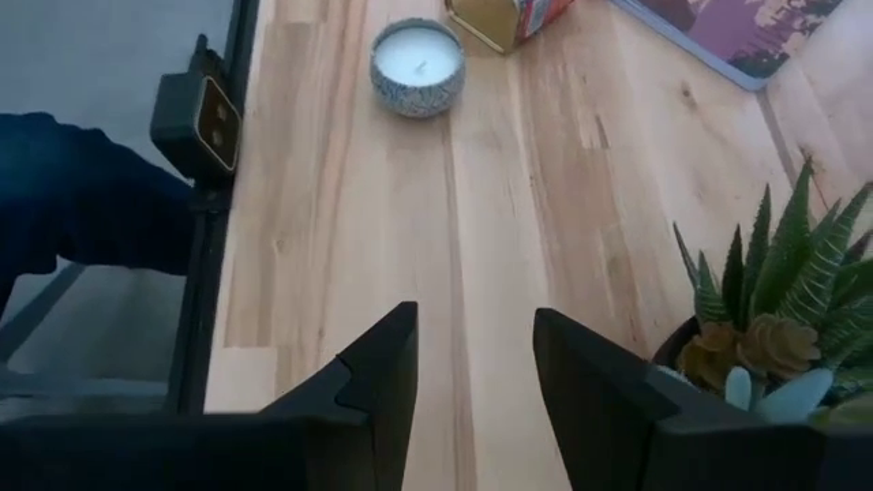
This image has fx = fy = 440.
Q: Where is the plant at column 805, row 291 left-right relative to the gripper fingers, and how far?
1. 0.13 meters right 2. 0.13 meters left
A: 1
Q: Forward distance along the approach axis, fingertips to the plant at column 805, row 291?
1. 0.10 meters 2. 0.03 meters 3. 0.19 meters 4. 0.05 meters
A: 4
